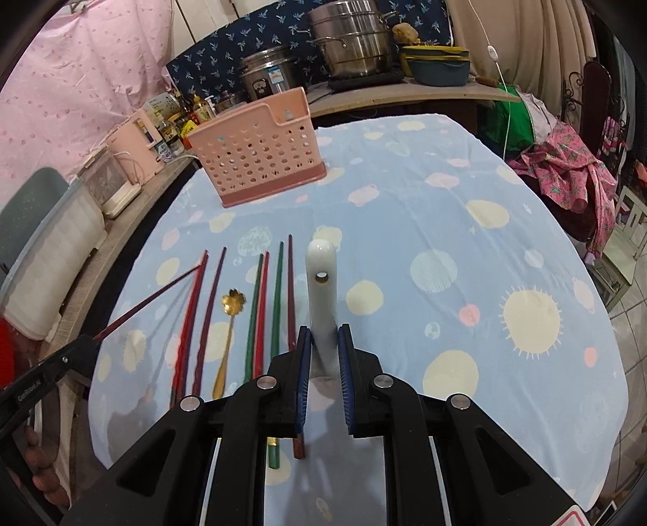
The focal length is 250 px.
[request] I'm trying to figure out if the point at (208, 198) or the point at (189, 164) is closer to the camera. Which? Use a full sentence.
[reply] In this photo, of the point at (208, 198) and the point at (189, 164), the one closer to the camera is the point at (208, 198).
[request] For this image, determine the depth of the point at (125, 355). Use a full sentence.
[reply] The point at (125, 355) appears at a camera distance of 250mm.
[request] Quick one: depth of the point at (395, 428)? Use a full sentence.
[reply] The distance between the camera and the point at (395, 428) comes out to 53mm.
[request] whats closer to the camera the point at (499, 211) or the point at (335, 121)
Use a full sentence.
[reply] Out of the point at (499, 211) and the point at (335, 121), closest to the camera is the point at (499, 211).
